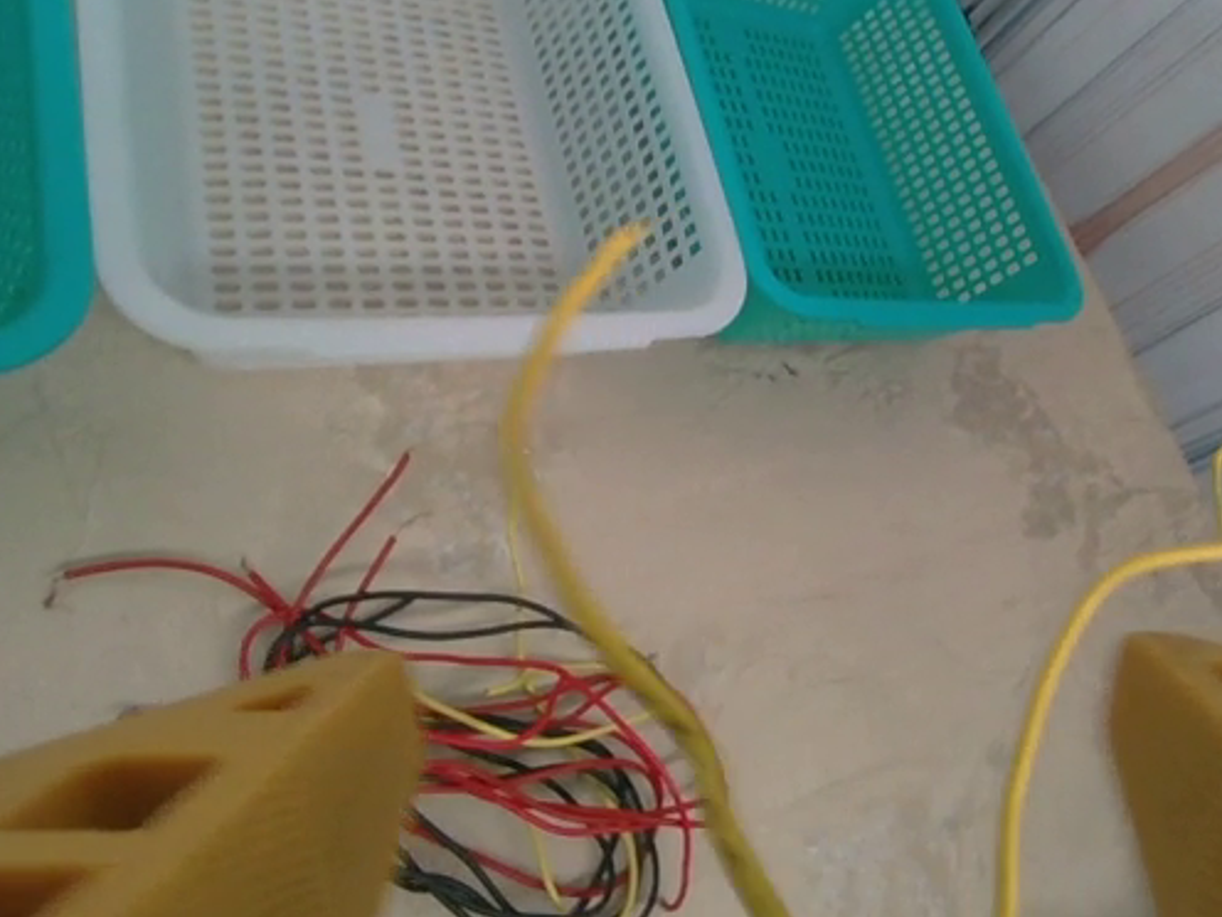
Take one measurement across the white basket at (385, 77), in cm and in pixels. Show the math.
Actual size ≈ 27.1 cm
Opposite edges: (83, 60), (671, 31)
Size in the image = √((671 - 83)² + (60 - 31)²) = 589 px
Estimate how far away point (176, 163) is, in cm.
43.9
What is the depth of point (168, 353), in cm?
41.1
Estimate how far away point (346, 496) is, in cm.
42.3
